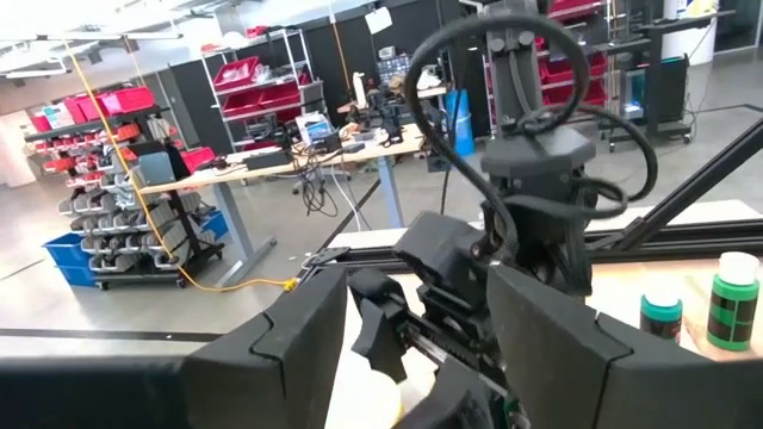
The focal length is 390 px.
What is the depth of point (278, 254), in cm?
296.5
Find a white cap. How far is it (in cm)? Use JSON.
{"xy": [737, 263], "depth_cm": 36.7}
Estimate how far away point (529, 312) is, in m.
0.08
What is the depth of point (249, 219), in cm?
387.0
